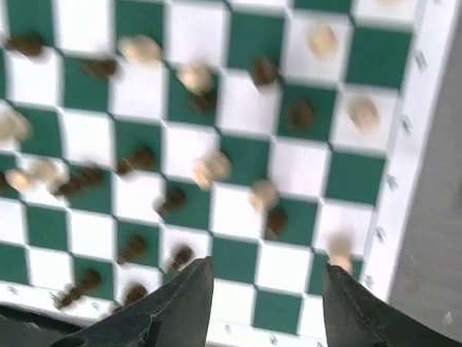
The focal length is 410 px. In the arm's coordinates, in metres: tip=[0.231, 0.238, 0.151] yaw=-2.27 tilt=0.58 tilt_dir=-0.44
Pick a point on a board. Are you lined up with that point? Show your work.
Board: pixel (344, 179)
Where the gripper would land: (301, 191)
Error right in the image ≈ 0.028 m
Error up in the image ≈ 0.009 m
Image right, in the arm's axes = (cos(yaw), sin(yaw)) = (cos(-2.27), sin(-2.27)) = (-0.644, -0.765)
Image up, in the arm's axes = (-sin(yaw), cos(yaw)) = (0.765, -0.644)
Move = error right * image right + error up * image up = 0.028 * (-0.644, -0.765) + 0.009 * (0.765, -0.644) = (-0.011, -0.027) m
Goal = tip + move = (0.231, 0.238) + (-0.011, -0.027) = (0.220, 0.211) m
Length of the move = sqrt((-0.011)^2 + (-0.027)^2) = 0.029 m
Lined up (within 0.02 m)? 0.029 >= 0.02, so no
